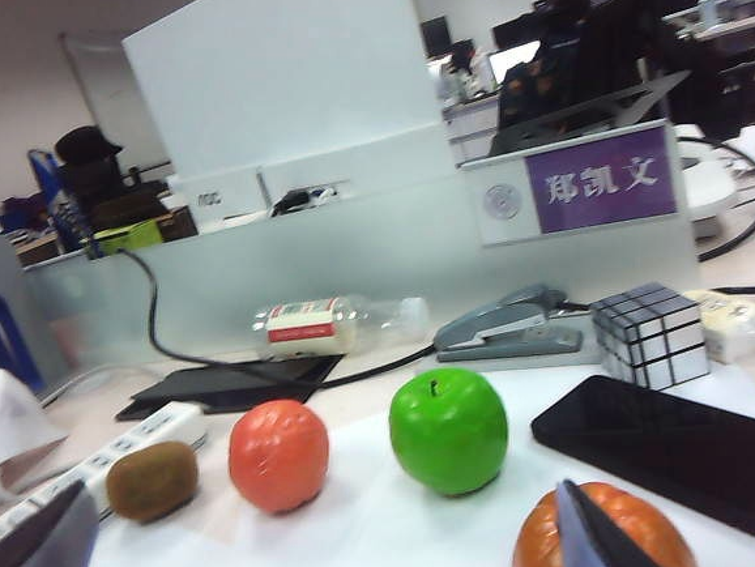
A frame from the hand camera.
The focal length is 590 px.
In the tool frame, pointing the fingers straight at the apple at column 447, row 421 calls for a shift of 48 millimeters right and 201 millimeters down.
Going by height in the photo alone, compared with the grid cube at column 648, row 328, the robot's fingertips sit lower.
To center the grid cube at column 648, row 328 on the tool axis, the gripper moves 196 millimeters right and 185 millimeters down.
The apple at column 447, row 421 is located 288 millimeters from the end effector's fingertips.
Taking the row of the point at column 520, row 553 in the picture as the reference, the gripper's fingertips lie above it.
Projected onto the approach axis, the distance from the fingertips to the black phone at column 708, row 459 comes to 173 millimeters.
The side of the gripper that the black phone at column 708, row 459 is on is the right.
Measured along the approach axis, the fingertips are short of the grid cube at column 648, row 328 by 277 millimeters.
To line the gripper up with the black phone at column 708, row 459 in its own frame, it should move 195 millimeters right and 198 millimeters down.
